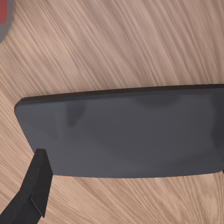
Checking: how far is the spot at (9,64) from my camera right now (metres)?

0.095

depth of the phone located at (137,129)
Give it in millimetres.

101

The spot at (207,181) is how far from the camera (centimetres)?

13.5

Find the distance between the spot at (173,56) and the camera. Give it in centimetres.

8.5

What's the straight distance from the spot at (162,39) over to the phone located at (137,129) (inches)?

1.9

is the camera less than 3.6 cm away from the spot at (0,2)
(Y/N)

N.

